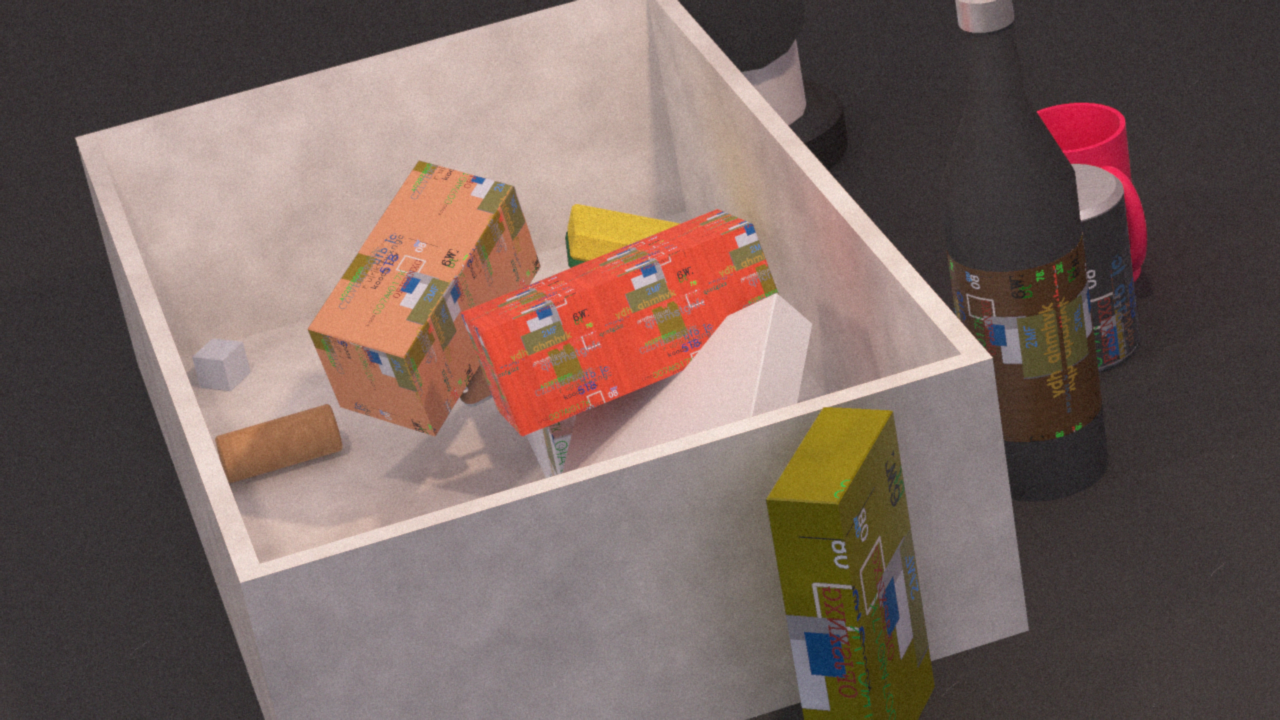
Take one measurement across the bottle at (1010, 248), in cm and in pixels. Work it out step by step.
Actual size ≈ 7.4 cm
Edge pixels: (948, 256), (1082, 240)
Size in the image = √((1082 − 948)² + (256 − 240)²) = 135 px
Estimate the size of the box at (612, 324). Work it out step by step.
Actual size ≈ 16.9 cm
Edge pixels: (485, 376), (767, 263)
Size in the image = √((767 − 485)² + (376 − 263)²) = 304 px
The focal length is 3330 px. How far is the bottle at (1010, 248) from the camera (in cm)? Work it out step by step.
Depth = focal length × actual size / size in the image = 3330 × 7.4 / 135 = 182.5 cm
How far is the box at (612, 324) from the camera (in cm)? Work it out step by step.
Depth = focal length × actual size / size in the image = 3330 × 16.9 / 304 = 185.1 cm
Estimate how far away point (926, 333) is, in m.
1.774
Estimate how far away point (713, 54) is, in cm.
210.3
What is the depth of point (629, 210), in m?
2.281
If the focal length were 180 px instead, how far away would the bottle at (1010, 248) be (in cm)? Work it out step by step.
Depth = focal length × actual size / size in the image = 180 × 7.4 / 135 = 9.9 cm
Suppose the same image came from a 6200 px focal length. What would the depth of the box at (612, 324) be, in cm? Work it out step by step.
Depth = focal length × actual size / size in the image = 6200 × 16.9 / 304 = 344.7 cm
